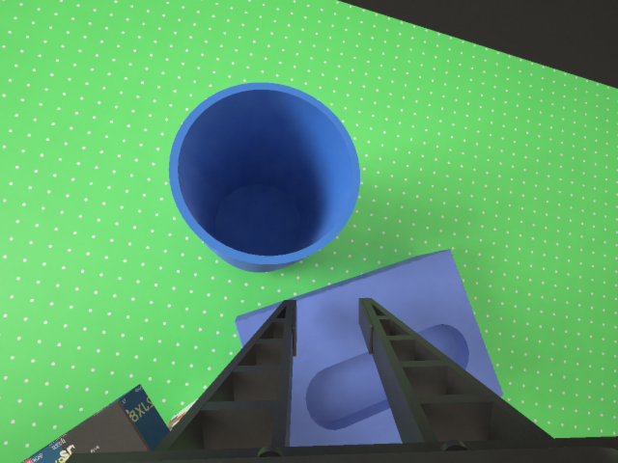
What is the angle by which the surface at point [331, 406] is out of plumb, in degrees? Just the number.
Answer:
90
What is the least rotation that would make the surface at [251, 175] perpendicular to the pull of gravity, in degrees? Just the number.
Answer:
87
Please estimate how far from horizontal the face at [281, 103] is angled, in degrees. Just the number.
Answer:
90
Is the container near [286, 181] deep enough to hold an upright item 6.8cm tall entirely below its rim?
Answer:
yes
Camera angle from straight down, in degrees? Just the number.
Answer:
14
